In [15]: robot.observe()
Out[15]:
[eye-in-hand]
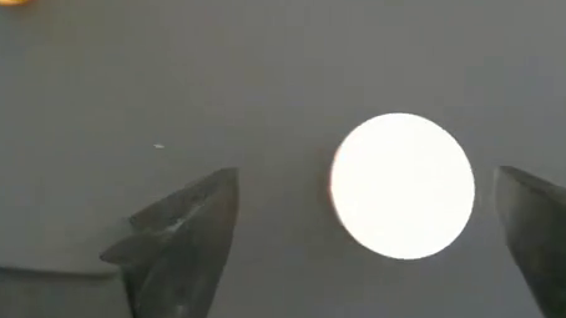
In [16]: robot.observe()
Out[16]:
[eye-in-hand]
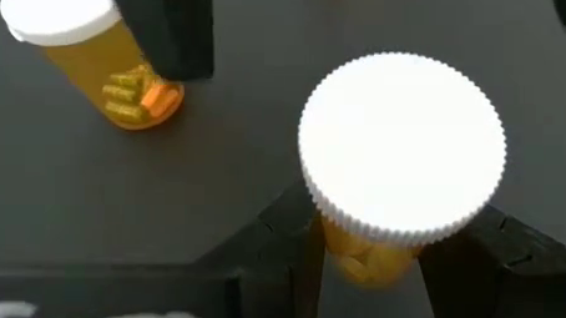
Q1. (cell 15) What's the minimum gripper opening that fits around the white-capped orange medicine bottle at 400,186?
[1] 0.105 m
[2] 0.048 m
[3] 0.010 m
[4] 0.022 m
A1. 2

